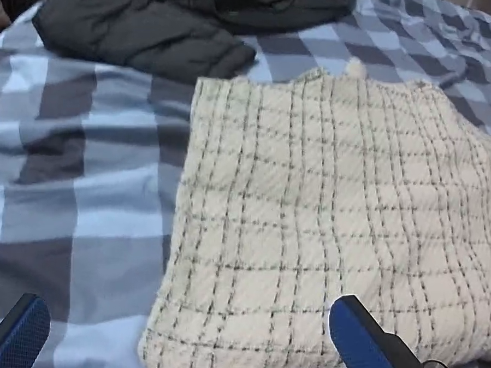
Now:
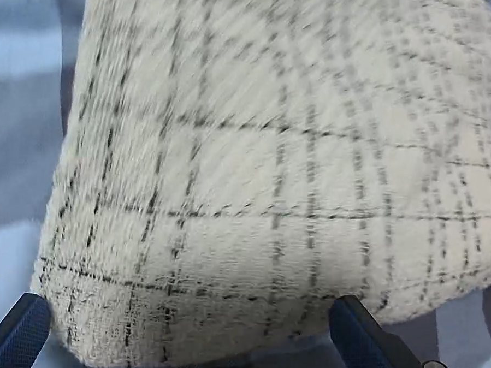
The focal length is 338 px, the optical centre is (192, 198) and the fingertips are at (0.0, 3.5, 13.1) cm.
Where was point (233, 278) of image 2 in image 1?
[247, 340]
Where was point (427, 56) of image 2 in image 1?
[397, 205]
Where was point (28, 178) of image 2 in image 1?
[141, 294]
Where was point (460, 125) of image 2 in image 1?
[424, 248]
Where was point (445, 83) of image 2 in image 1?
[411, 221]
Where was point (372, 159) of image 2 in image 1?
[337, 280]
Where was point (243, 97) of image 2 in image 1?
[260, 253]
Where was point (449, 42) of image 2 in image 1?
[421, 186]
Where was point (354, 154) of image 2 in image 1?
[324, 278]
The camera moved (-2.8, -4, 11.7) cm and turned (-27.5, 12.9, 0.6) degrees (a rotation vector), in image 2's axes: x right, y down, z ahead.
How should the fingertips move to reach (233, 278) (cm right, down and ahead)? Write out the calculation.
In image 1: (247, 340)
Lens distortion: too large to triangulate
Depth by eye: about 11.9 cm
Right of the camera = (x - centre x) * depth / focal length = (233 - 192) * 11.9 / 338 = 1.4 cm
Down from the camera = (y - centre y) * depth / focal length = (278 - 198) * 11.9 / 338 = 2.8 cm
From the fingertips = (right, down, depth) - fingertips = (1.4, 2.8, 11.9) - (0.0, 3.5, 13.1) = (1.4, -0.7, -1.2) cm
Would the fingertips close on that exact spot? yes
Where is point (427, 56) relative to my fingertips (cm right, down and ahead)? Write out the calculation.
In image 1: (397, 205)
Lens distortion: too large to triangulate
Depth by eye: about 16.7 cm
Right of the camera: about 15.5 cm
Down from the camera: about -9.3 cm
From the fingertips = (right, down, depth) - fingertips = (15.5, -9.3, 16.7) - (0.0, 3.5, 13.1) = (15.5, -12.8, 3.6) cm
Would the fingertips close on that exact spot? no
